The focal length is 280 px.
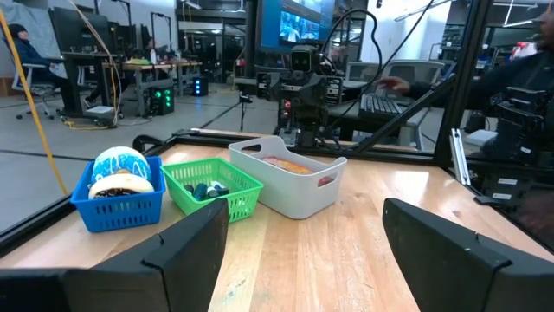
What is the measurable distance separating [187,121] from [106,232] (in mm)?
4034

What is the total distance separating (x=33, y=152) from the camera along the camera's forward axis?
2.828 m

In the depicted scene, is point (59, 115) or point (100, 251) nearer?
point (100, 251)

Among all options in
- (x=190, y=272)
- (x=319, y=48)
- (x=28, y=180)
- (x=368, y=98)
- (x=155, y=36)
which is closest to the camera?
(x=190, y=272)

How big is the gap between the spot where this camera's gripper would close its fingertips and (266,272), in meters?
0.256

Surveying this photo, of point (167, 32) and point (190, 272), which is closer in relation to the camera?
point (190, 272)

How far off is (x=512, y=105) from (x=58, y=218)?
108.3cm

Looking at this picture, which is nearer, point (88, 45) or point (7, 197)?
point (7, 197)

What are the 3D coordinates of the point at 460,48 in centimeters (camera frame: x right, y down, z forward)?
(43.2, -26.3, 65.9)

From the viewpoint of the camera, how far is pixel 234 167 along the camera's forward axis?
0.494 m

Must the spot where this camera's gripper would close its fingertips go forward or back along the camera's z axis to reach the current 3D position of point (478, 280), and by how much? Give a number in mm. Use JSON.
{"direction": "back", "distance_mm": 48}

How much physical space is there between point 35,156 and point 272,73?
127.43 inches

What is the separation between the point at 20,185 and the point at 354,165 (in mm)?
2668

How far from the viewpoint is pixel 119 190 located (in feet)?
1.227

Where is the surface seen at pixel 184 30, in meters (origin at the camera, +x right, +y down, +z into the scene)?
(-1.622, -2.199, 4.788)

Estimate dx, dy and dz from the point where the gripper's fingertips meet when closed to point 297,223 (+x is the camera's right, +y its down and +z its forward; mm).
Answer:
(19, 83, 334)

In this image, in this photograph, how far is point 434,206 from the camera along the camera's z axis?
1.730 feet

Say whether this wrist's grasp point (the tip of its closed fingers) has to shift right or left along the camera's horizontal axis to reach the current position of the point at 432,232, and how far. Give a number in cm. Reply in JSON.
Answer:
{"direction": "right", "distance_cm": 3.2}

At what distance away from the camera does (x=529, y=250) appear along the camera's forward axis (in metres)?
0.411

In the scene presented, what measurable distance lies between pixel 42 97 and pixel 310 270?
577.9 cm

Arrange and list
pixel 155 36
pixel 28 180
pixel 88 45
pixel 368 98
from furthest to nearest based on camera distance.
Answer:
pixel 155 36 → pixel 88 45 → pixel 28 180 → pixel 368 98

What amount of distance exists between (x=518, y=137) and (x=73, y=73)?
4.959 metres

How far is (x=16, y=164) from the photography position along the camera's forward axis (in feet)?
8.349

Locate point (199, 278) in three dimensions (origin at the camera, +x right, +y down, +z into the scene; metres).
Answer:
(-0.022, 0.033, 0.078)

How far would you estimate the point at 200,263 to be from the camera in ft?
0.257

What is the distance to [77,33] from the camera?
3.875 meters

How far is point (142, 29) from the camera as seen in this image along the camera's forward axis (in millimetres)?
4304
